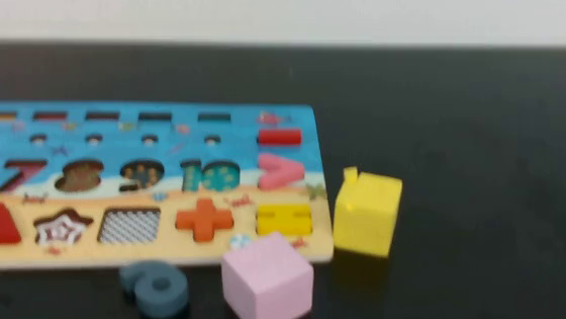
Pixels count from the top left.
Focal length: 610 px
How much is the width of the yellow cube at (368, 213)? Looks like 33 mm.
Measure the yellow cube at (368, 213) to the pale pink cube at (268, 281), straight line. ~77 mm
